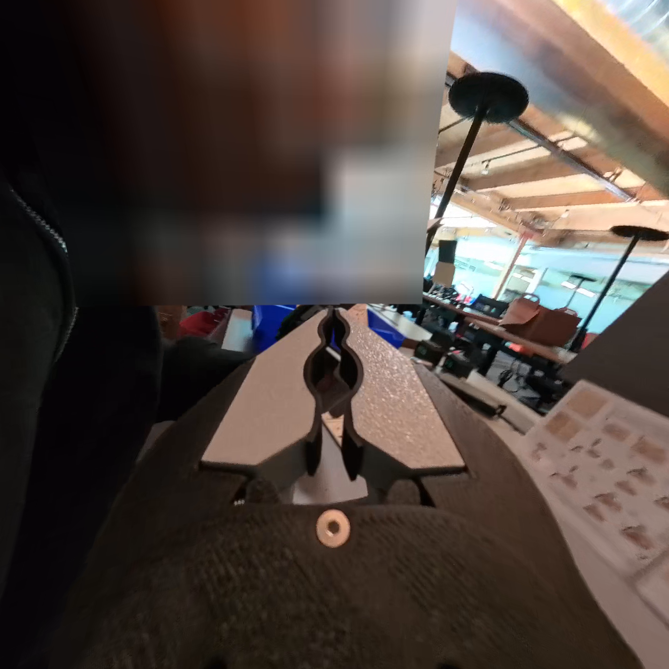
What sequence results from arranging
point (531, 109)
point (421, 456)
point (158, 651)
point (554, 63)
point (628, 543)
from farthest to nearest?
1. point (531, 109)
2. point (554, 63)
3. point (628, 543)
4. point (421, 456)
5. point (158, 651)

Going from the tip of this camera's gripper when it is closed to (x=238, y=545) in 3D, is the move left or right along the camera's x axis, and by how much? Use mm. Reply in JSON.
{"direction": "left", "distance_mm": 16}

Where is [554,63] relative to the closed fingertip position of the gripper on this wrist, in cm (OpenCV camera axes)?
(168.9, -206.4, 199.8)

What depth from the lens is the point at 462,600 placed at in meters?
0.042

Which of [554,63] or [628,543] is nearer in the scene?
[628,543]

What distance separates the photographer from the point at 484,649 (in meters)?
0.038

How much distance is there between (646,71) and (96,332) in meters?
3.608

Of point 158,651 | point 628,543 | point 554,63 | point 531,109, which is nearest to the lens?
point 158,651

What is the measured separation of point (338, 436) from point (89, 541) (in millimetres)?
242

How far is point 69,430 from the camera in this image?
16.8 centimetres

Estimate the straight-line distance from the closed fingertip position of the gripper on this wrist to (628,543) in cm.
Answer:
42.5

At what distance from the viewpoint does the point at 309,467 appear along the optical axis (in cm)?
7.5

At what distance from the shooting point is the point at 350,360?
103 mm

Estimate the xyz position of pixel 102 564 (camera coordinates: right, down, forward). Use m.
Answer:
(-0.040, 0.040, 0.049)

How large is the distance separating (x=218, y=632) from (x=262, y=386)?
0.053 m

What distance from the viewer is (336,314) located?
12.5 centimetres

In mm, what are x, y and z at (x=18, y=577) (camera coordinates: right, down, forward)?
(-158, 122, 140)

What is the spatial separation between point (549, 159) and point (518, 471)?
656.9 centimetres

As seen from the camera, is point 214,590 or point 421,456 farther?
point 421,456

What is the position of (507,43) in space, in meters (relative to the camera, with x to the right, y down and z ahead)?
(1.256, -2.115, 2.042)

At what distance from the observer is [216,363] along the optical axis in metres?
0.330

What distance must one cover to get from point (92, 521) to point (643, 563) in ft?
1.627

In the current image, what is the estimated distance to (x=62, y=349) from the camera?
0.536ft

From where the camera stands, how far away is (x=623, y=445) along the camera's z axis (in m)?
0.349

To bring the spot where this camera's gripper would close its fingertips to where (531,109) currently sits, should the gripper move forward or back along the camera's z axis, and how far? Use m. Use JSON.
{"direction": "forward", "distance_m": 3.356}

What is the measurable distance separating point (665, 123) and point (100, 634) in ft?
14.237

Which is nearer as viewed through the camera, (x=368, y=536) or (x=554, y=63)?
(x=368, y=536)
